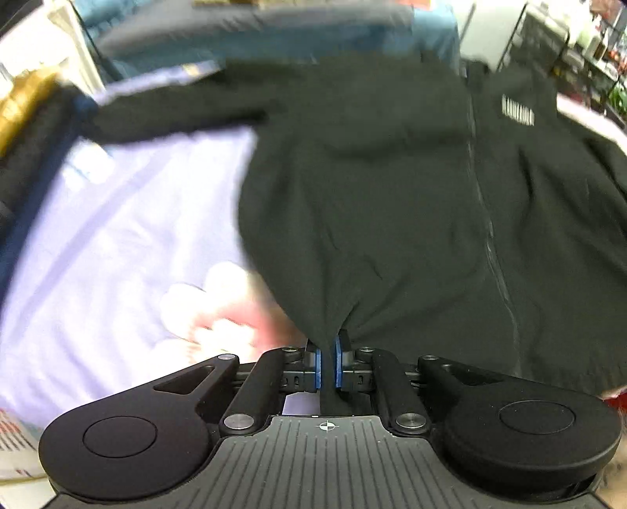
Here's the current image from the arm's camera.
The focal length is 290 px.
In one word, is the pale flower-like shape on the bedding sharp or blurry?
Blurry
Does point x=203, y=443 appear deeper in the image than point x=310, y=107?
No
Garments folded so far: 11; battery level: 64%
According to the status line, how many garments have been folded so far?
11 garments
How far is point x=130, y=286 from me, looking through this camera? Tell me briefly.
The camera sees point x=130, y=286 at a depth of 10.1 inches.
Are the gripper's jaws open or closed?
Closed, pinching dark fabric
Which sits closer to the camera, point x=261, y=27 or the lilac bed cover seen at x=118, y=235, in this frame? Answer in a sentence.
The nearer to the camera, of point x=261, y=27 and the lilac bed cover seen at x=118, y=235, is the lilac bed cover seen at x=118, y=235.
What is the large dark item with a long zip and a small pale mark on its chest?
A black jacket
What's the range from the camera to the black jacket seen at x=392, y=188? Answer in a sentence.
The image puts the black jacket seen at x=392, y=188 at a depth of 12.3 inches.
